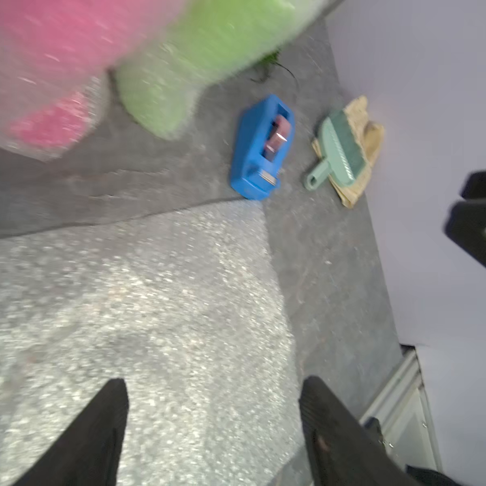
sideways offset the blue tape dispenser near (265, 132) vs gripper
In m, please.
0.070 right
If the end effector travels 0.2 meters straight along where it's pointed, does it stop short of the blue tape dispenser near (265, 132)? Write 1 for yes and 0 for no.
1
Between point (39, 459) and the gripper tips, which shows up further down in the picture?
point (39, 459)
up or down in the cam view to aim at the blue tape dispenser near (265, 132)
up
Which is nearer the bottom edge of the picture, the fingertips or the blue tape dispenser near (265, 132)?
the fingertips
